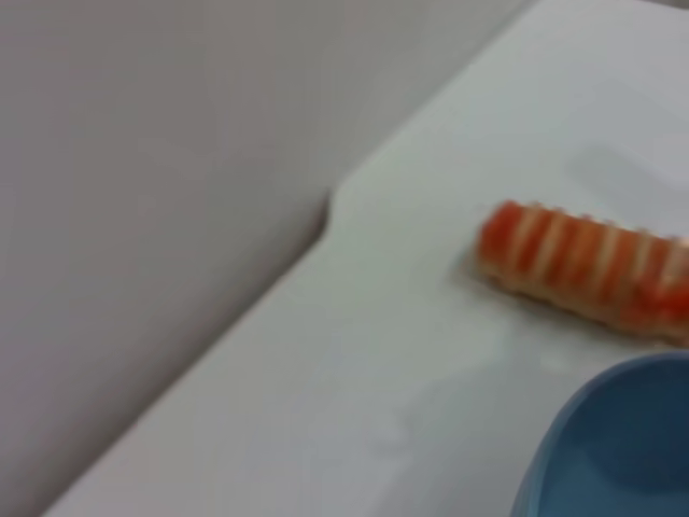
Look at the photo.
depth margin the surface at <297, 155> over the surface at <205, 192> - 60 mm
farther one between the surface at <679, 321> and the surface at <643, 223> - The surface at <643, 223>
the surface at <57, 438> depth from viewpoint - 344 mm
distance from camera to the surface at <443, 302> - 397 mm
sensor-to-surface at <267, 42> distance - 346 mm
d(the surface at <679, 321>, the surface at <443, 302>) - 126 mm
